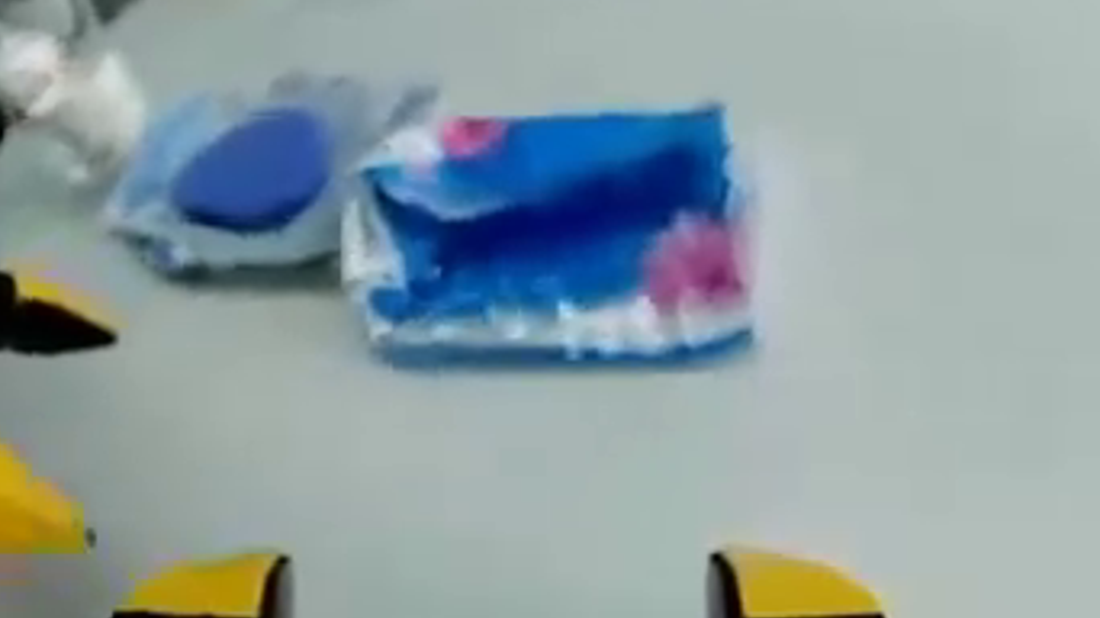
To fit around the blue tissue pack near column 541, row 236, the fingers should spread 13.3 cm.
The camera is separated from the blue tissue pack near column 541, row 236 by 21.7 cm.
